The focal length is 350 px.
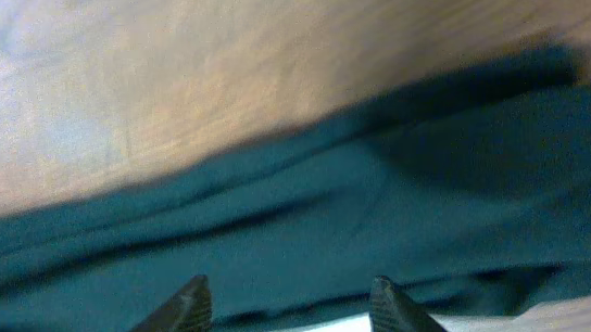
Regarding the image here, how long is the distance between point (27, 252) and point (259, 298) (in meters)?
0.229

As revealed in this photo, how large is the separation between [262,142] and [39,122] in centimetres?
22.7

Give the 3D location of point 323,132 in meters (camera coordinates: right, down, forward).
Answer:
(0.017, -0.020, 0.219)

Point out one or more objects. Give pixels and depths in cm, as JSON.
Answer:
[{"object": "wooden table", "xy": [218, 78], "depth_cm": 25.1}, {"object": "dark pants", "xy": [382, 207], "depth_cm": 20.2}]

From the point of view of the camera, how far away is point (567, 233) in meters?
0.169

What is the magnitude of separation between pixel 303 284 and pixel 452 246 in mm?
90

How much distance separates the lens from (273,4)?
24.0 cm

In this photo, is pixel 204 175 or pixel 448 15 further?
pixel 204 175

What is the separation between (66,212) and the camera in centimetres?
29.5

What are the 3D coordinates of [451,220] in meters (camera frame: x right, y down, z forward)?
(0.083, 0.029, 0.188)

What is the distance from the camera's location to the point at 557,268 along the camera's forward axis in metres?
0.173

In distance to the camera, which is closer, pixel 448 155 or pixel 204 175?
pixel 448 155

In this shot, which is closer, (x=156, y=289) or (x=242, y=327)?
(x=242, y=327)

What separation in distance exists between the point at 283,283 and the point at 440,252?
97mm

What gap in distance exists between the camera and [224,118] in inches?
9.75

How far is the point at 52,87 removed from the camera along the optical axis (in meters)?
0.312

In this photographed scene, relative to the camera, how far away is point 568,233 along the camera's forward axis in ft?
0.554

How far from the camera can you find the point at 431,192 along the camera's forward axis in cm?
19.0
